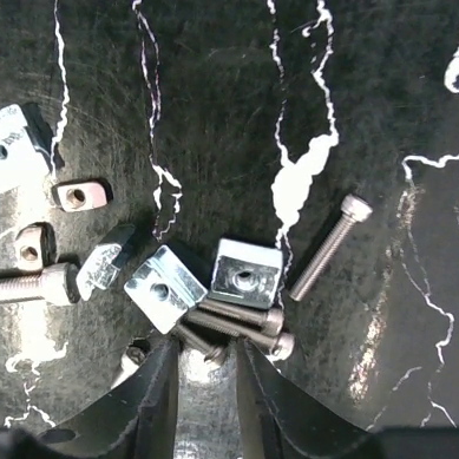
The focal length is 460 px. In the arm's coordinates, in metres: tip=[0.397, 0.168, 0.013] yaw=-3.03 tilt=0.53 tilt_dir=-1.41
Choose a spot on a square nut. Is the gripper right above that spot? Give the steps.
Square nut: pixel (247, 274)
Where the gripper would land: (205, 345)
Gap right in the image ~ 0.013 m
Gap up in the image ~ 0.026 m
Image right, in the arm's axes = (cos(yaw), sin(yaw)) = (cos(-3.03), sin(-3.03)) = (-0.994, -0.111)
Image up, in the arm's axes = (-sin(yaw), cos(yaw)) = (0.111, -0.994)
Move = gap right * image right + gap up * image up = 0.013 * (-0.994, -0.111) + 0.026 * (0.111, -0.994) = (-0.010, -0.027) m
Goal = tip + move = (0.397, 0.168) + (-0.010, -0.027) = (0.387, 0.141) m
Distance to move = sqrt((-0.010)**2 + (-0.027)**2) = 0.029 m
Lined up (within 0.02 m)? 0.029 >= 0.02, so no
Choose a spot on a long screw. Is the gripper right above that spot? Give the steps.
Long screw: pixel (281, 345)
Where the gripper would land: (205, 345)
Gap right in the image ~ 0.024 m
Gap up in the image ~ 0.000 m
Image right, in the arm's axes = (cos(yaw), sin(yaw)) = (cos(-3.03), sin(-3.03)) = (-0.994, -0.111)
Image up, in the arm's axes = (-sin(yaw), cos(yaw)) = (0.111, -0.994)
Move = gap right * image right + gap up * image up = 0.024 * (-0.994, -0.111) + 0.000 * (0.111, -0.994) = (-0.024, -0.003) m
Goal = tip + move = (0.397, 0.168) + (-0.024, -0.003) = (0.373, 0.165) m
Distance to move = sqrt((-0.024)**2 + (-0.003)**2) = 0.024 m
Lined up (within 0.02 m)? 0.024 >= 0.02, so no
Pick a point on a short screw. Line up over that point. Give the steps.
Short screw: pixel (356, 211)
Where the gripper would land: (205, 345)
Gap right in the image ~ 0.043 m
Gap up in the image ~ 0.044 m
Image right, in the arm's axes = (cos(yaw), sin(yaw)) = (cos(-3.03), sin(-3.03)) = (-0.994, -0.111)
Image up, in the arm's axes = (-sin(yaw), cos(yaw)) = (0.111, -0.994)
Move = gap right * image right + gap up * image up = 0.043 * (-0.994, -0.111) + 0.044 * (0.111, -0.994) = (-0.038, -0.049) m
Goal = tip + move = (0.397, 0.168) + (-0.038, -0.049) = (0.359, 0.119) m
Distance to move = sqrt((-0.038)**2 + (-0.049)**2) = 0.062 m
Lined up before moving (within 0.02 m)? 0.062 >= 0.02, so no
